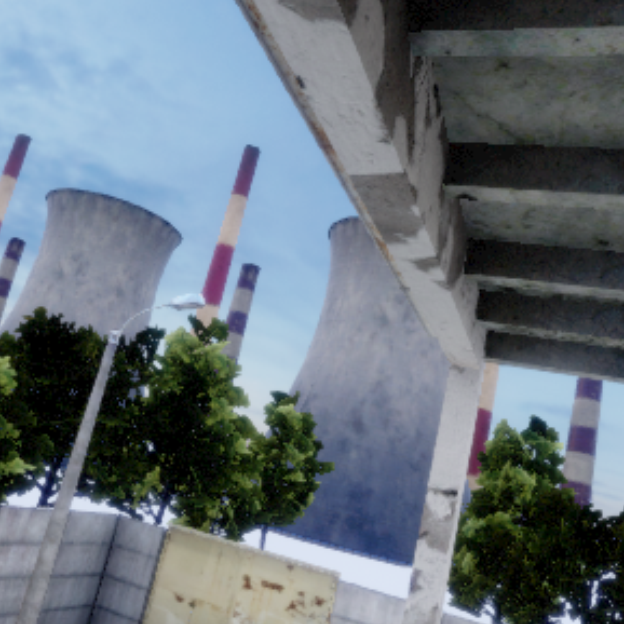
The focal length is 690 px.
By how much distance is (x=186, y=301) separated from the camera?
1879 centimetres

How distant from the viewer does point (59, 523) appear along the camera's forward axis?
1801 centimetres

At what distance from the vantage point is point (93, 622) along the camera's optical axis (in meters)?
21.6

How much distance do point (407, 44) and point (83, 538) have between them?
2092 centimetres

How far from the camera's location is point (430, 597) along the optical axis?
657 centimetres

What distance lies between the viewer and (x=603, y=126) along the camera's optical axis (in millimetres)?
3781

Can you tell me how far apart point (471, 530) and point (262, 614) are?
1598 centimetres

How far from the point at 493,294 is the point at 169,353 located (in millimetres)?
23148

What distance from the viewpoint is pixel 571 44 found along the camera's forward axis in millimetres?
2905

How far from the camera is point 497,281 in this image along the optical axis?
530 centimetres

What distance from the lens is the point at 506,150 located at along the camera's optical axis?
413 centimetres

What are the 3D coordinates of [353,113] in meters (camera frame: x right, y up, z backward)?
(0.17, 0.84, -2.92)

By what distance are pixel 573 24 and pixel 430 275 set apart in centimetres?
207

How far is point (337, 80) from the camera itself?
2.72m

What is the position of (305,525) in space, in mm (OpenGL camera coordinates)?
(-868, -24692, -79790)

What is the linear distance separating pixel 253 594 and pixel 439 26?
786 inches

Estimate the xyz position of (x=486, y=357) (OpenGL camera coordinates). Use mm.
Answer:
(1770, -464, -7092)

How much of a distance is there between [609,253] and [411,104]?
2.46 m
